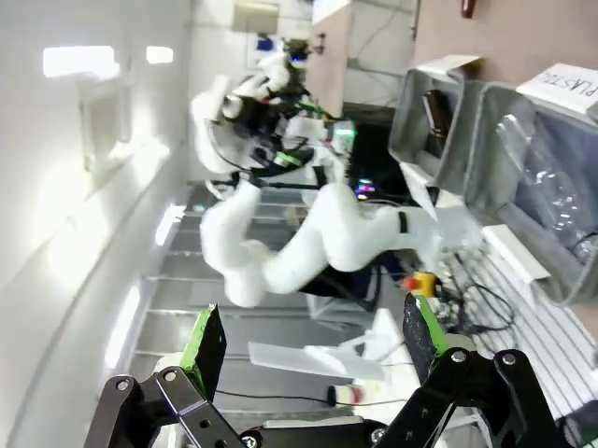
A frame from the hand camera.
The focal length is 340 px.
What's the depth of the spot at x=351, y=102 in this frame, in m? 2.007 metres
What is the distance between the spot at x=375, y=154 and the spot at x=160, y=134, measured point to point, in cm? 277.3 centimetres
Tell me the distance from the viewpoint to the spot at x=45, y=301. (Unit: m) 1.652 metres
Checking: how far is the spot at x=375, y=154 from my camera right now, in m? 2.013 metres
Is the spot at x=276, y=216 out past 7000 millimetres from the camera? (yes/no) no
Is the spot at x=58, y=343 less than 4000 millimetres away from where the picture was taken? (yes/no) yes
